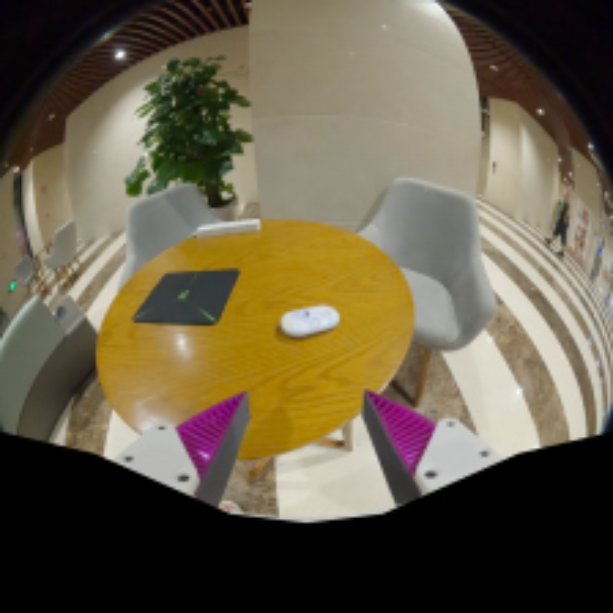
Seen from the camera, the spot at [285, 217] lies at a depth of 1276 mm.
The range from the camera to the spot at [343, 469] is 884 mm.
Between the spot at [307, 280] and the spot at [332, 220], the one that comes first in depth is the spot at [307, 280].
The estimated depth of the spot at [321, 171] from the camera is 1117 mm.
